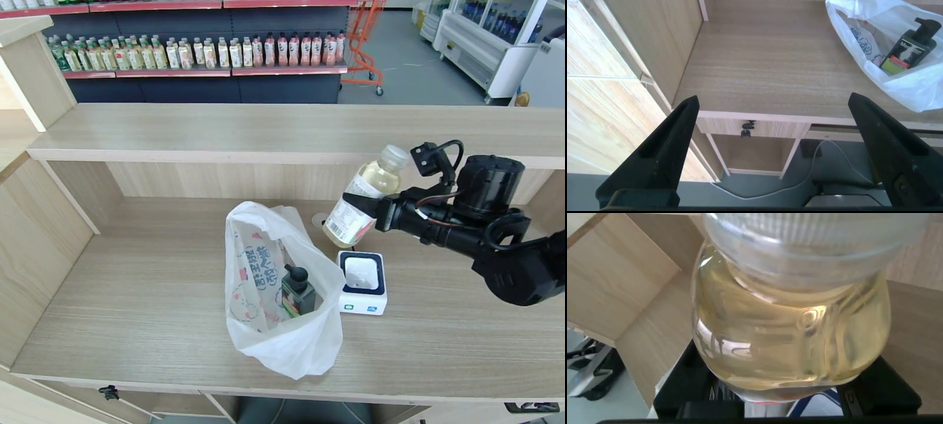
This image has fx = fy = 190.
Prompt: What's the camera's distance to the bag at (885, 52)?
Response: The range from the camera to the bag at (885, 52) is 0.467 meters.

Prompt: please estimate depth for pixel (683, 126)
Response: Pixel (683, 126) lies at roughly 0.102 meters from the camera.

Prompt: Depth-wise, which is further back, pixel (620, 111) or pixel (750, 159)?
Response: Ranking pixel (620, 111) and pixel (750, 159) by depth, the farther comes out as pixel (750, 159).

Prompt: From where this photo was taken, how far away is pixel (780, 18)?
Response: Looking through the camera, pixel (780, 18) is about 0.584 meters away.

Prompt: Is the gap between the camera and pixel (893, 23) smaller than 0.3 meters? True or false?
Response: false

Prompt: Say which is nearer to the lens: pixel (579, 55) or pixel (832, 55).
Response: Of pixel (579, 55) and pixel (832, 55), the camera is closer to pixel (579, 55).

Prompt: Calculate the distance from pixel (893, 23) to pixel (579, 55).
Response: The direct distance between pixel (893, 23) and pixel (579, 55) works out to 0.613 meters.

